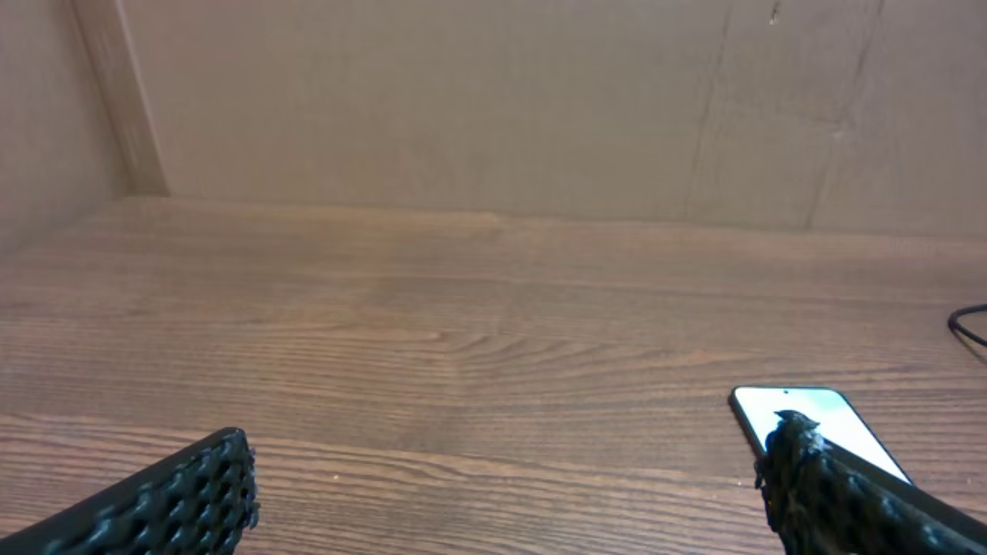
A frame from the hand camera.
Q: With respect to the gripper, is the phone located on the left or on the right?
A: Right
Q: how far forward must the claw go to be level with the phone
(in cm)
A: 18.9 cm
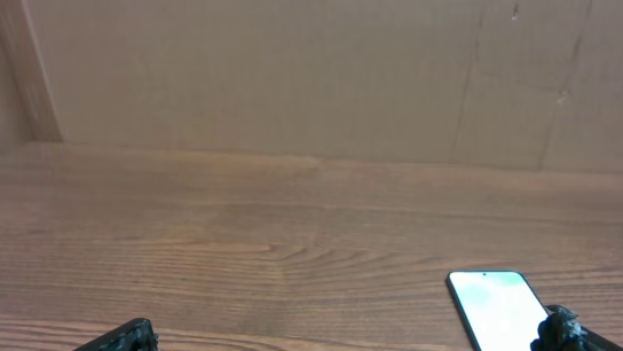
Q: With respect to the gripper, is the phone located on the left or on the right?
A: Right
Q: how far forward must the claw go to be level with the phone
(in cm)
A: 18.0 cm
